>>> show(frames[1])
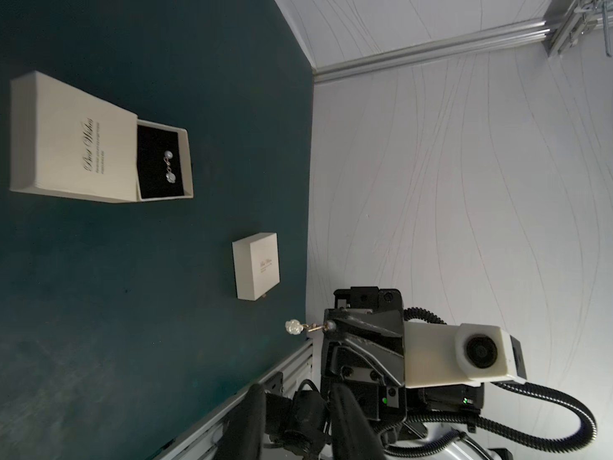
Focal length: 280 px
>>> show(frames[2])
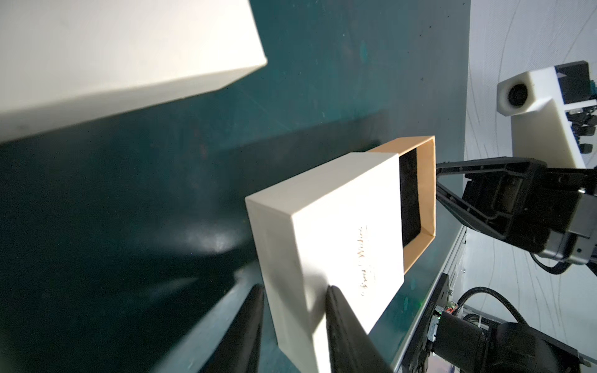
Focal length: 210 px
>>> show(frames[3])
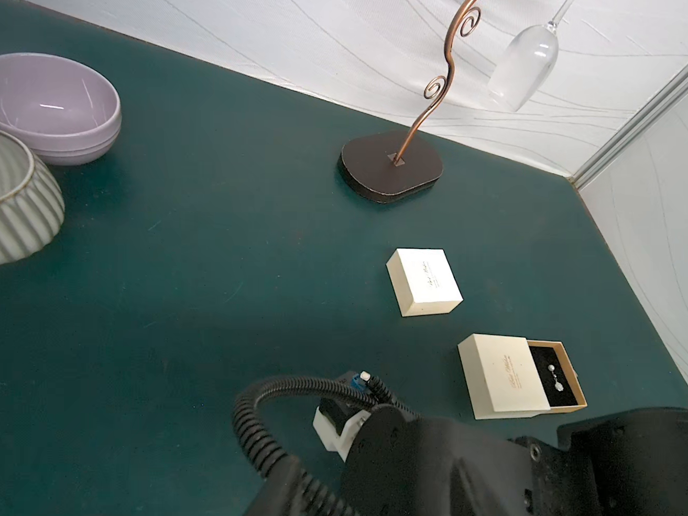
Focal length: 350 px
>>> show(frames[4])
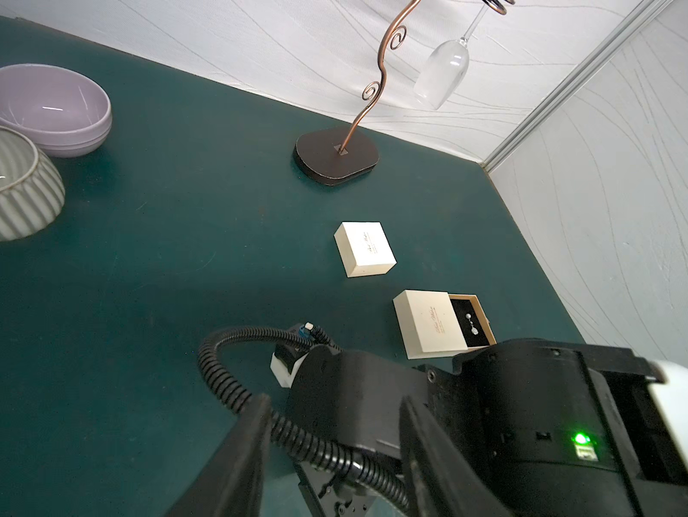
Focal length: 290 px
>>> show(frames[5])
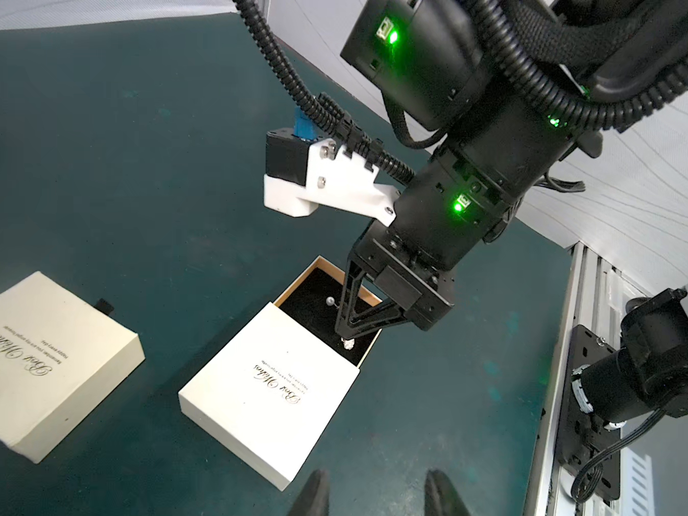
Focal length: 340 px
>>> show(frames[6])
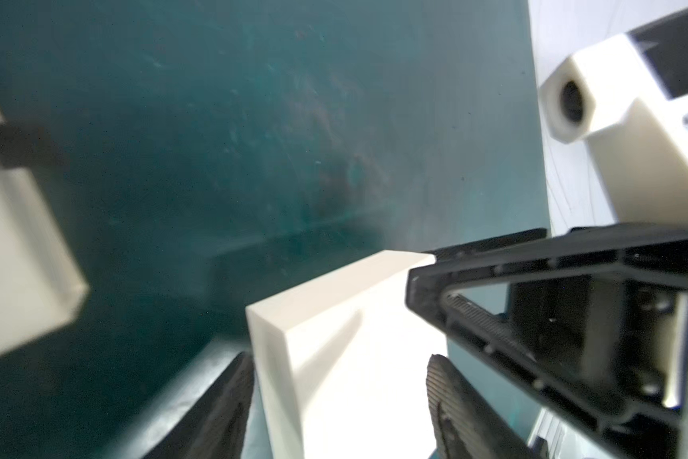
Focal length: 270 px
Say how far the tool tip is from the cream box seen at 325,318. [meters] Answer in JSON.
{"estimate_m": 0.020}
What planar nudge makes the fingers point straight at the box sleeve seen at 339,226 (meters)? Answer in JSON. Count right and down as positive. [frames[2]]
{"right_m": 0.020, "down_m": -0.028}
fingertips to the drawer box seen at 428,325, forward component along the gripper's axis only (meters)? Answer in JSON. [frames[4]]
{"estimate_m": 0.275}
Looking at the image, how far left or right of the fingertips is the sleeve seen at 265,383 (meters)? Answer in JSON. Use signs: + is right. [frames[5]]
{"right_m": -0.079}
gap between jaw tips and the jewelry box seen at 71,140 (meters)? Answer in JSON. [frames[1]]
{"estimate_m": 0.247}
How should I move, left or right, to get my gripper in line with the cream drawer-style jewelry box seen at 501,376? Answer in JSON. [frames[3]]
{"estimate": "right"}
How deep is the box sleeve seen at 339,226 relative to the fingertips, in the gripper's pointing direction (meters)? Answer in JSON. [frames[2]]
{"estimate_m": 0.013}
